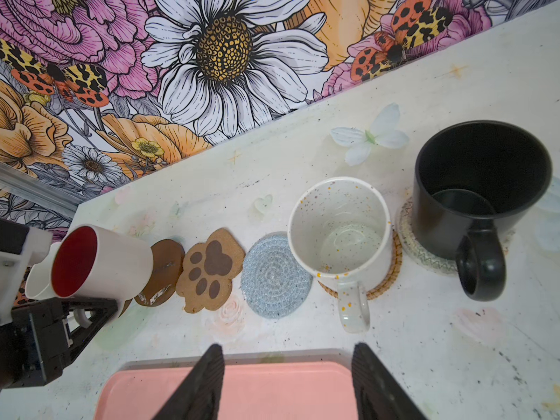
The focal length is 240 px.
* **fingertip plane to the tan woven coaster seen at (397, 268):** 14.8 cm
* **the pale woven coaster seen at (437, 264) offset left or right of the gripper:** 16.0 cm to the right
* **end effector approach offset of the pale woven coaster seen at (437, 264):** 13.8 cm
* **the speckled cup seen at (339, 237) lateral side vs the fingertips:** right
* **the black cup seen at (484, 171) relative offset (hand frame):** 18.5 cm to the right, then 2.9 cm up, then 15.0 cm forward
